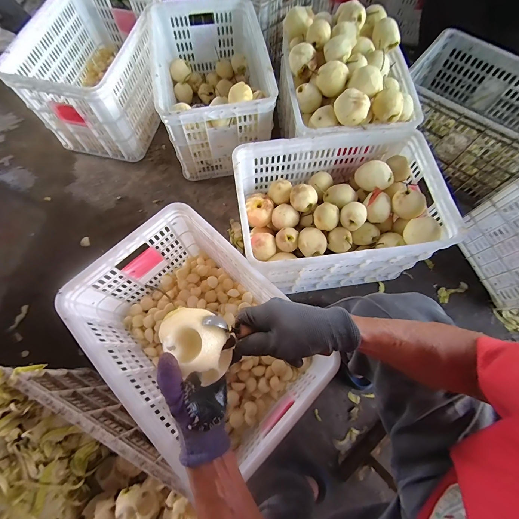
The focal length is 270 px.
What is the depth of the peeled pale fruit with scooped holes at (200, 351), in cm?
31.8
